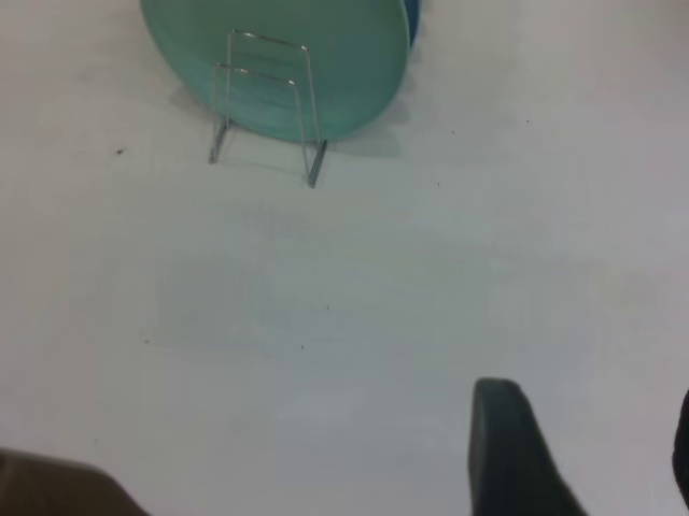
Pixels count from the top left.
Estimate the camera's range to the spot at pixel (515, 242).
Answer:
50.9 cm from the camera.
How much is the distance from the spot at pixel (515, 242) to the spot at pixel (298, 466)?
Answer:
It's about 23.7 cm.
For this photo, is the spot at pixel (23, 88) or the spot at pixel (511, 425) closer to the camera?
Answer:
Should be the spot at pixel (511, 425).
Distance between the spot at pixel (267, 460) and the spot at pixel (449, 41) please
Answer:
My estimate is 42.3 cm.
How far off is the spot at pixel (16, 122) from whoever took this picture?
Answer:
Looks like 54.5 cm.
